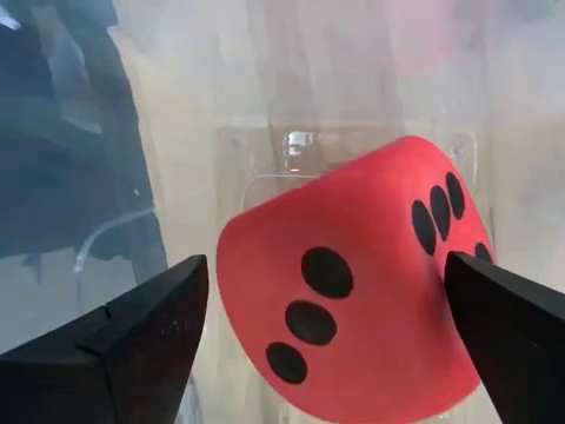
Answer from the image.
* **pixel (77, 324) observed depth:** 6.9 cm
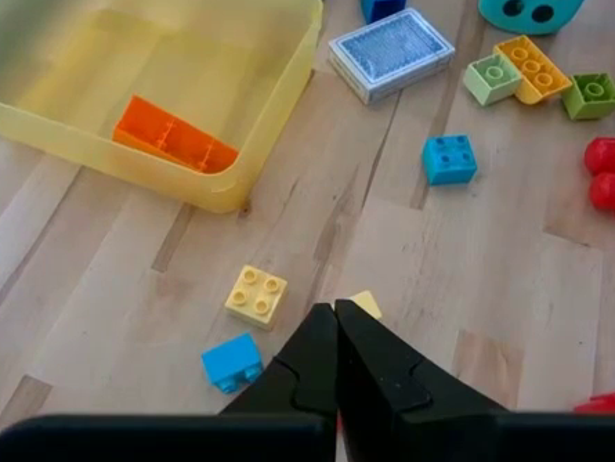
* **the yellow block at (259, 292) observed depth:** 29.3 cm
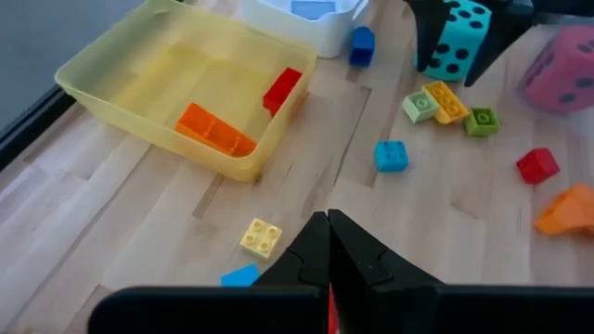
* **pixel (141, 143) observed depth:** 37.0 cm
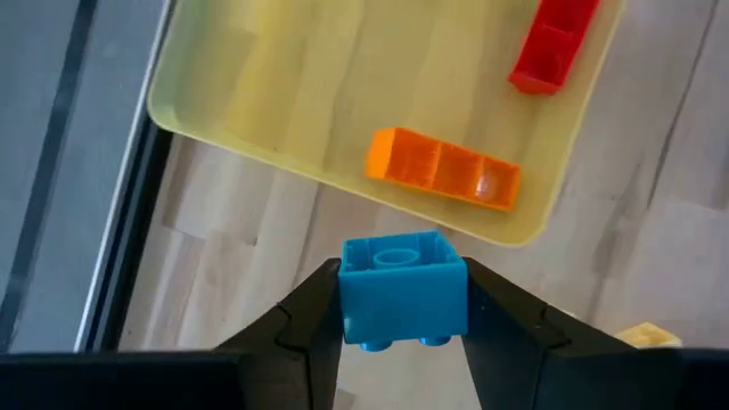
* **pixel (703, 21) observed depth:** 24.3 cm
